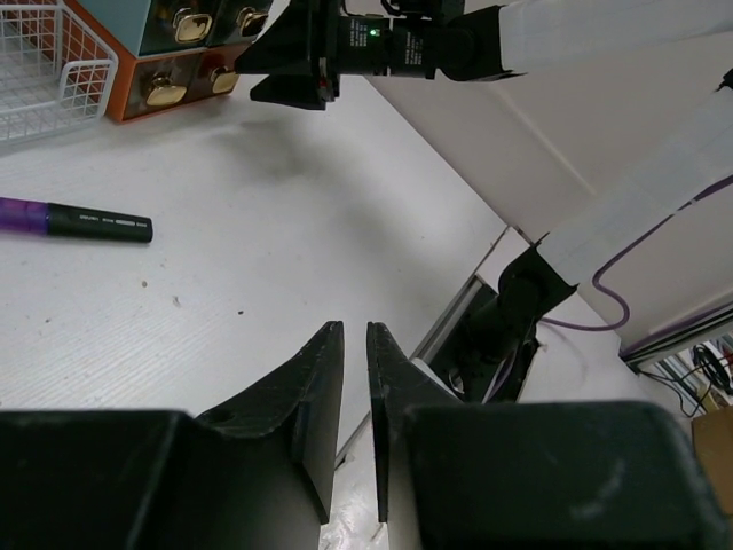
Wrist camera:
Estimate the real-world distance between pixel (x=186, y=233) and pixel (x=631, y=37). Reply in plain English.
I'd say 40.3cm.
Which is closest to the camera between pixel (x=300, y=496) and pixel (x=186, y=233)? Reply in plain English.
The nearer one is pixel (x=300, y=496).
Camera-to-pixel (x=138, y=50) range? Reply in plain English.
Maybe 37.0cm.
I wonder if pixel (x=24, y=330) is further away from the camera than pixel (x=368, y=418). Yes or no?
no
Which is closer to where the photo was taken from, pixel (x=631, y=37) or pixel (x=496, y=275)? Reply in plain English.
Pixel (x=631, y=37), I think.
